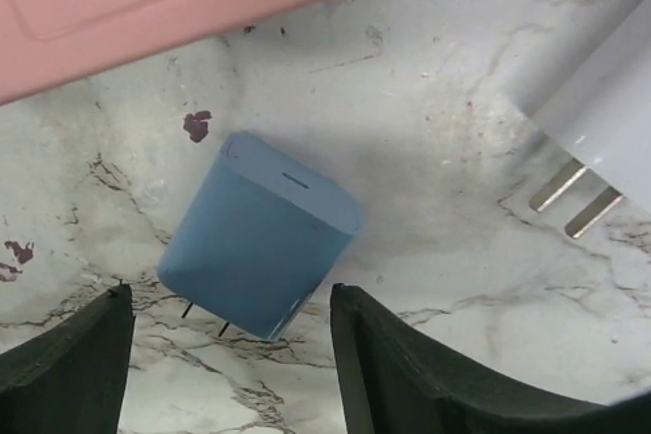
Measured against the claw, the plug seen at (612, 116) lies right.
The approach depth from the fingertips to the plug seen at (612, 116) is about 0.9 centimeters.
